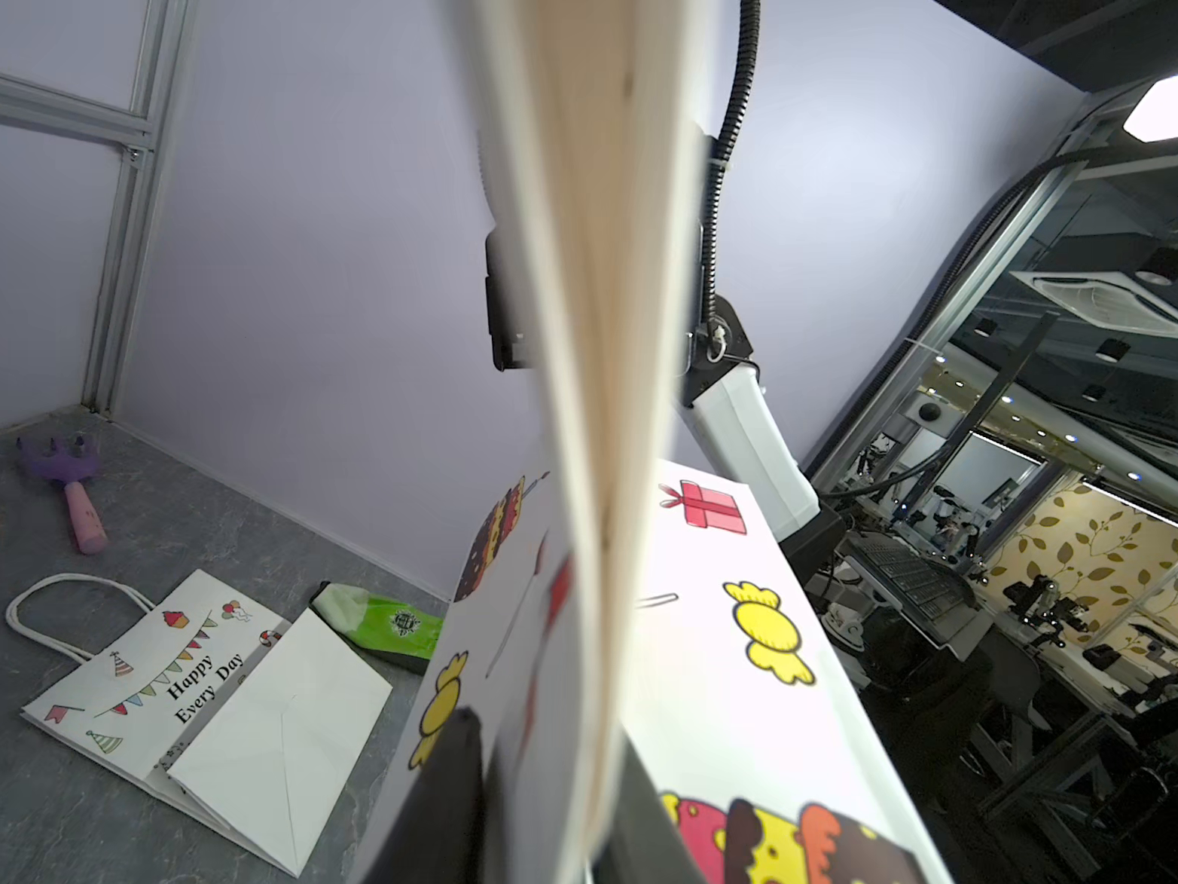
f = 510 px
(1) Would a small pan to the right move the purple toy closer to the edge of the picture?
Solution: yes
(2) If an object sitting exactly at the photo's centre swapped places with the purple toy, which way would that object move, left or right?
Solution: left
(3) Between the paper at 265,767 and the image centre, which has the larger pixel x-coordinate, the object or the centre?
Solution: the centre
